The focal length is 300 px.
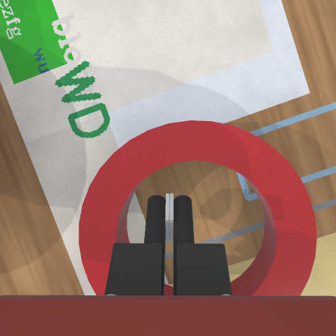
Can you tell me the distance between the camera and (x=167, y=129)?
0.140m

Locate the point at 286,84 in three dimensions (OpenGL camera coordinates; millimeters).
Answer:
(62, 43, -156)

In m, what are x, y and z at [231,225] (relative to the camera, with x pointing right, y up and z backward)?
(0.035, -0.032, -0.166)

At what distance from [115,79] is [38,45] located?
0.149ft

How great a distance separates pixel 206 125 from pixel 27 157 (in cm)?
10.2

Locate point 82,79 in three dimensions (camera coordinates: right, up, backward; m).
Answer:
(-0.045, 0.047, -0.165)

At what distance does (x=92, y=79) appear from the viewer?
0.539ft

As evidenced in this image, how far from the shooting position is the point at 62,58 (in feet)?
0.539

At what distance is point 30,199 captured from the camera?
17.4 cm

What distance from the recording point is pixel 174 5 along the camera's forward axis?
15.7cm

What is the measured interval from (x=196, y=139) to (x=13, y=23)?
0.384ft

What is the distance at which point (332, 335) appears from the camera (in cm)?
7.7

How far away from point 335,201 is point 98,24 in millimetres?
156

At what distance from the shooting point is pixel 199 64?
15.9cm

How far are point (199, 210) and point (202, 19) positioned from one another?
10.0 cm

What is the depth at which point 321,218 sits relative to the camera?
162mm

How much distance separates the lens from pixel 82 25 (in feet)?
0.530
